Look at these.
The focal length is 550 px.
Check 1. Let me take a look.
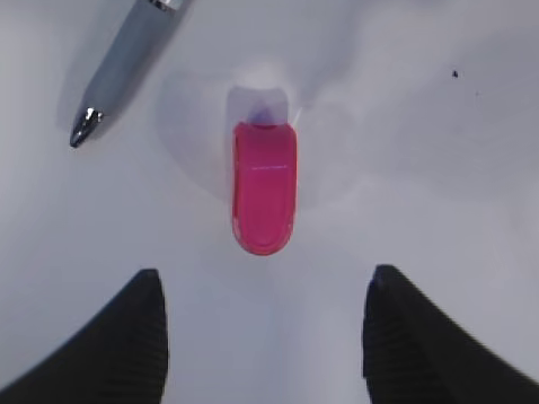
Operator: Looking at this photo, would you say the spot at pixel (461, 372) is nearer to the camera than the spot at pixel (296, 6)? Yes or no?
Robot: Yes.
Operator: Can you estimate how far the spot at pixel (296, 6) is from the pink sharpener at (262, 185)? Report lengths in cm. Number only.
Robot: 6.1
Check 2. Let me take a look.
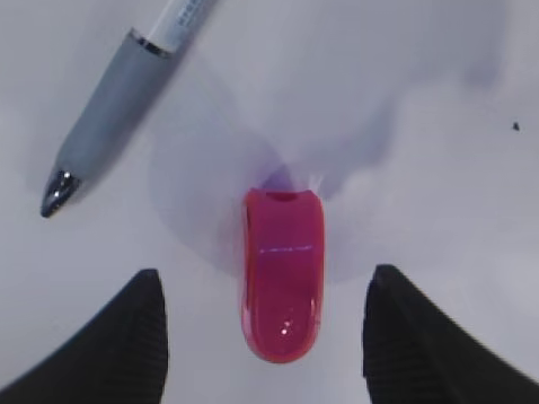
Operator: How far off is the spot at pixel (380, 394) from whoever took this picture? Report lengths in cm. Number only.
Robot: 11.1
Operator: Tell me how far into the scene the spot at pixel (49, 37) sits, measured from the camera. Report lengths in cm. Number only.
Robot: 13.9
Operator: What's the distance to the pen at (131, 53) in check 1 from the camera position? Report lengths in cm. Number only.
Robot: 17.1
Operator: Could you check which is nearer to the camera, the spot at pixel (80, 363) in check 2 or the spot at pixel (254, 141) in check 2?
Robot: spot at pixel (80, 363) in check 2
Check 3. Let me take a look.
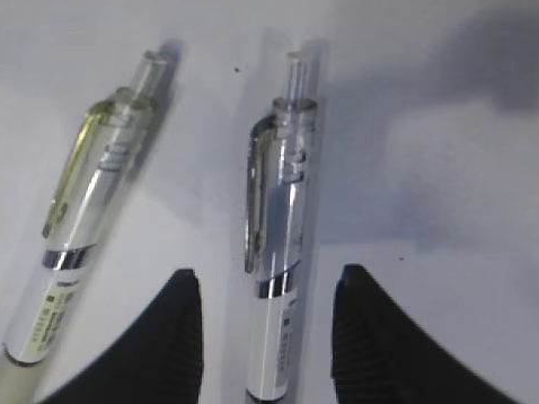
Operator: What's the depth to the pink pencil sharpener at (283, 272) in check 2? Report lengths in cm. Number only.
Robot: 13.2
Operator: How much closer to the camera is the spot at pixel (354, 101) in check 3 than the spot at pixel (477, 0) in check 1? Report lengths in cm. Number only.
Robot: 4.6
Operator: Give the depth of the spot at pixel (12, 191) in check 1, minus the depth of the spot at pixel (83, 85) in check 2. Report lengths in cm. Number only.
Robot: 5.3
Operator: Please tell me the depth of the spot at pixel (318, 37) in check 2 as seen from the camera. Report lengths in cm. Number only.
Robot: 14.3
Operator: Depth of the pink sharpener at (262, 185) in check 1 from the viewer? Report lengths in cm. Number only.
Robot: 16.6
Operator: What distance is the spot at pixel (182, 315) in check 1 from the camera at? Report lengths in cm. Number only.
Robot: 22.1
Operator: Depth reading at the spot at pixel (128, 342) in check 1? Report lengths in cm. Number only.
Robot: 9.0
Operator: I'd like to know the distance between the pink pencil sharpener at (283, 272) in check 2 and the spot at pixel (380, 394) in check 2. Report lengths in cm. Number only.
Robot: 3.5
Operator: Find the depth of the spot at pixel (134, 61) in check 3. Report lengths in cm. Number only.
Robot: 13.5
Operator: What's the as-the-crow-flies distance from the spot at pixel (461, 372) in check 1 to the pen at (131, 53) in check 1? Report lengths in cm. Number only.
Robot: 13.5
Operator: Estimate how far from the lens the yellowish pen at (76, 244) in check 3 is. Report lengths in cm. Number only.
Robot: 14.6
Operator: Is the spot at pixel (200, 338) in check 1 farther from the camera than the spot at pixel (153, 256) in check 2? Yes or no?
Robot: Yes.
